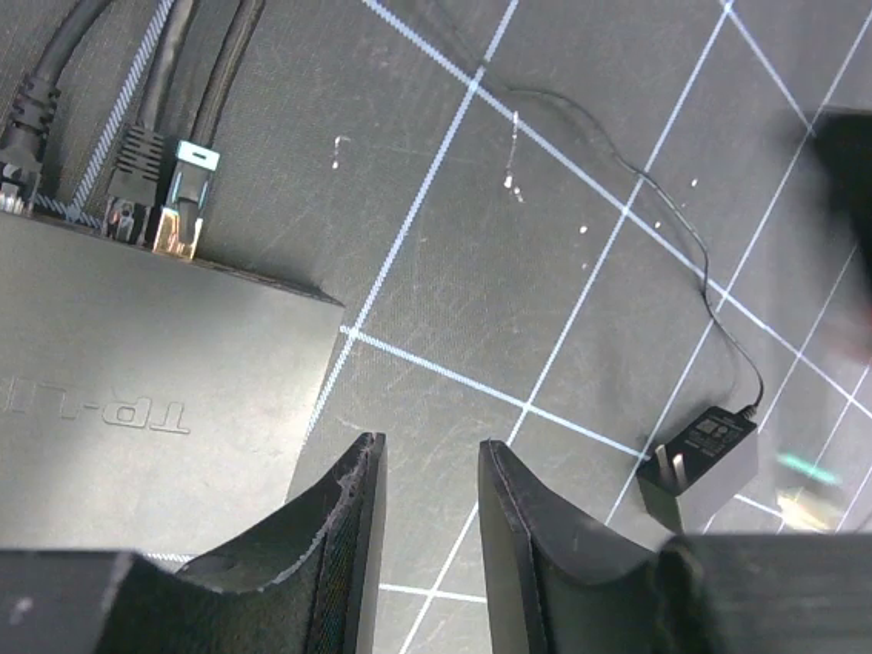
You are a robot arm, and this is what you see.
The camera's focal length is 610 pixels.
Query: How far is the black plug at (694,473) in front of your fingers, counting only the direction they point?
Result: Still 9.8cm.
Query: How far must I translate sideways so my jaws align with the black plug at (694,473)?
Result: 15.1cm right, approximately.
